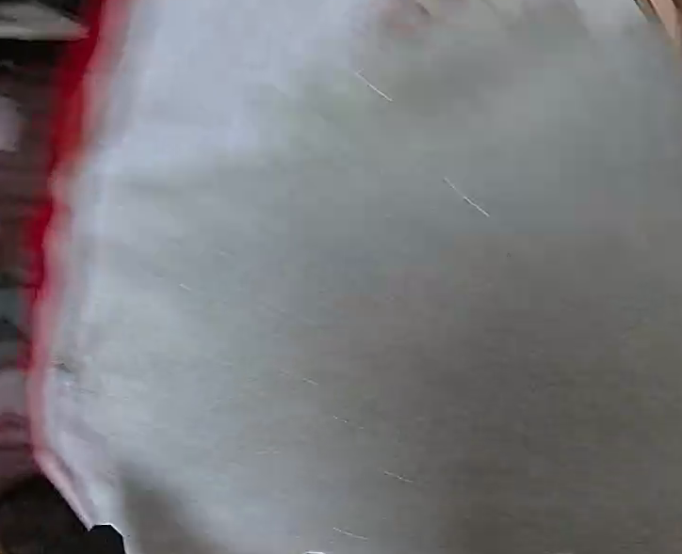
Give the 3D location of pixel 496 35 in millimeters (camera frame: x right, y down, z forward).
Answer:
(58, -103, 219)

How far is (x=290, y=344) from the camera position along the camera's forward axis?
0.875 ft

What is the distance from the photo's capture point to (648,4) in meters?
0.174

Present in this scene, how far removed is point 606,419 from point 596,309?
3.7 centimetres

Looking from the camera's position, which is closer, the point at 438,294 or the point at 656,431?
the point at 656,431

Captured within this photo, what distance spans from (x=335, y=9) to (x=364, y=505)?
0.248 m

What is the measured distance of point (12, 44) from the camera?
3.979 feet

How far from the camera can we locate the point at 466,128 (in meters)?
0.223

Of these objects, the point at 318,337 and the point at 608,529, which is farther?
the point at 318,337

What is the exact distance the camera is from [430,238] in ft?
0.744

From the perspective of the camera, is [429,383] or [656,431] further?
[429,383]

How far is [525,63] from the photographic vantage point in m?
0.209

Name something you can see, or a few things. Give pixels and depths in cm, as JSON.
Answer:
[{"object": "garment", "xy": [439, 252], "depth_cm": 22.3}]

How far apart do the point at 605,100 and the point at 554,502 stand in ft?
0.475

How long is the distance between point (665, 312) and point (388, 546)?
0.139 m

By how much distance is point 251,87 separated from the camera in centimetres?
32.9

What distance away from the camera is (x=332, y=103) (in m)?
0.278

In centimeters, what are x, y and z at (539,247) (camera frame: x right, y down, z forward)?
(6.9, -1.2, 19.5)
